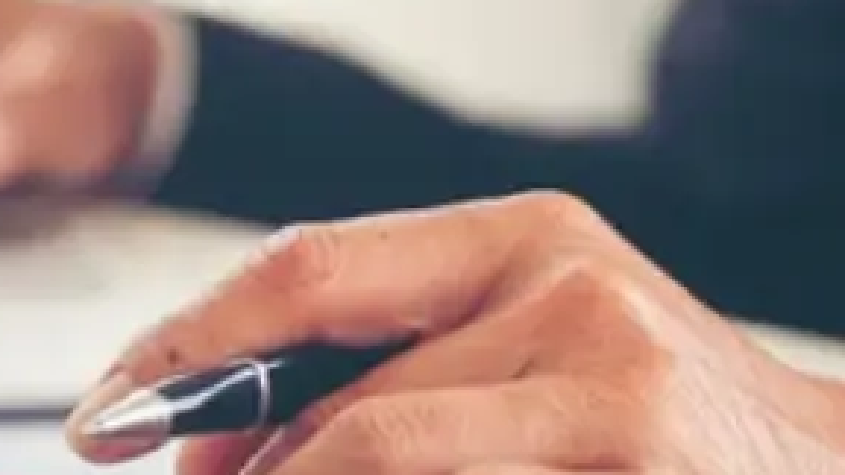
camera distance: the surface at [685, 130] less than the black pen near [239, 394]? Return a boolean.
false
Okay, the surface at [51, 133] versus the surface at [159, 417]: which one's closer to the camera?
Between the surface at [51, 133] and the surface at [159, 417], the lens is nearest to the surface at [159, 417].
Tell me the distance between the camera and the surface at [447, 285].
Along the camera's viewing axis, the surface at [447, 285] is 787 millimetres out.
Please give distance of the black pen near [239, 394] from the surface at [447, 285].
The Euclidean distance from the black pen near [239, 394] to the surface at [447, 285] measures 40 millimetres.
dist the surface at [51, 133] to the surface at [685, 130]?
Going straight from the surface at [51, 133] to the surface at [685, 130] covers 274 millimetres.
